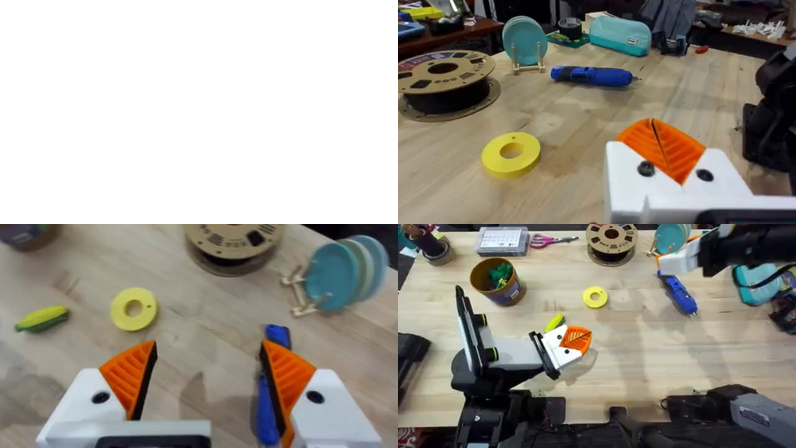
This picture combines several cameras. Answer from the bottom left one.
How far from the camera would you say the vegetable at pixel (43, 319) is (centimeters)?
~42.3cm
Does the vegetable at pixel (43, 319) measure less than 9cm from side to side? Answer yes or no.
yes
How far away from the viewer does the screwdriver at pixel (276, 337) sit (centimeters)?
~40.0cm
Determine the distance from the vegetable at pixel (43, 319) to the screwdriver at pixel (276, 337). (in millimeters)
~429mm
